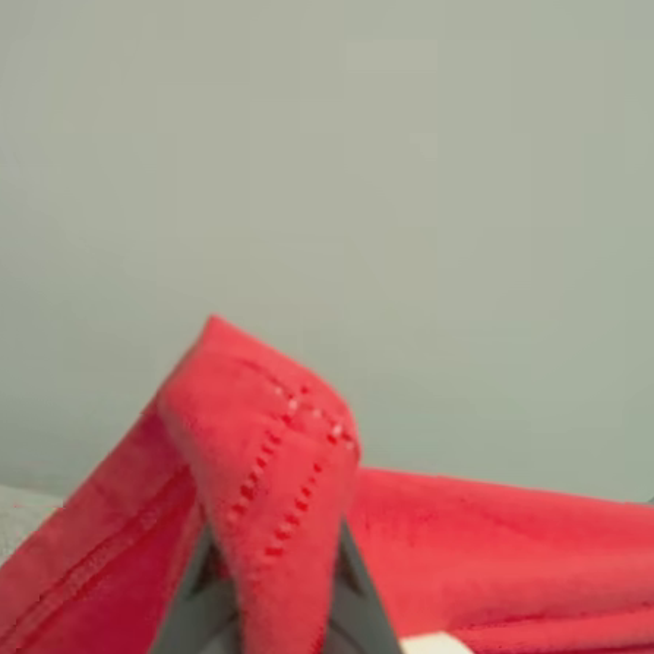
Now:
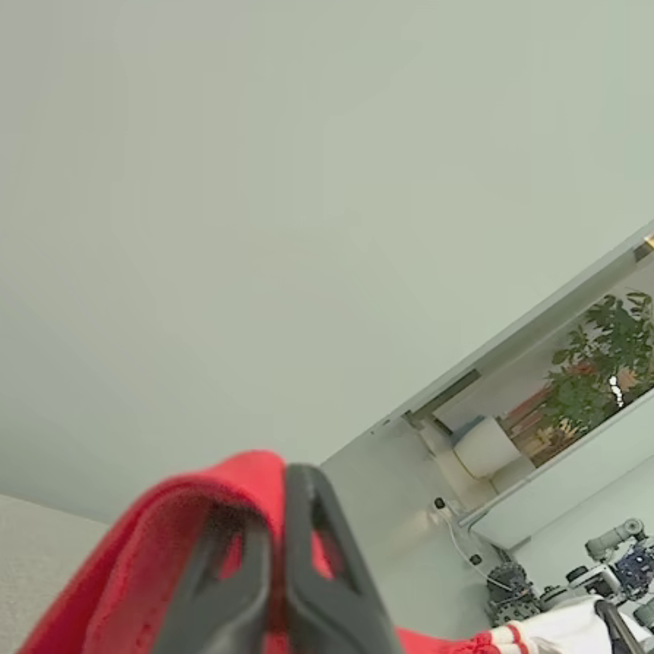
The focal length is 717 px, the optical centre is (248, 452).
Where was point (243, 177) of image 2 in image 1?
[547, 168]
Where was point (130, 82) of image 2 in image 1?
[415, 93]
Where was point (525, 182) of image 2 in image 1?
out of view
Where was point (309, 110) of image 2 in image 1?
[619, 72]
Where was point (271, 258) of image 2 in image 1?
[586, 254]
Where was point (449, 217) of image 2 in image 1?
out of view
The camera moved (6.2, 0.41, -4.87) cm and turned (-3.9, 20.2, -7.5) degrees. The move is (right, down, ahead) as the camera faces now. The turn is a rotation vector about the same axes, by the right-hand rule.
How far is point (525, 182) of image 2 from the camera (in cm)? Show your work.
In image 1: out of view, so can't triangulate
Depth by eye ≈ 75.4 cm
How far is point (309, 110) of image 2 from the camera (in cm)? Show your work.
In image 1: (619, 72)
Lens distortion: too large to triangulate
Depth by eye ≈ 59.5 cm
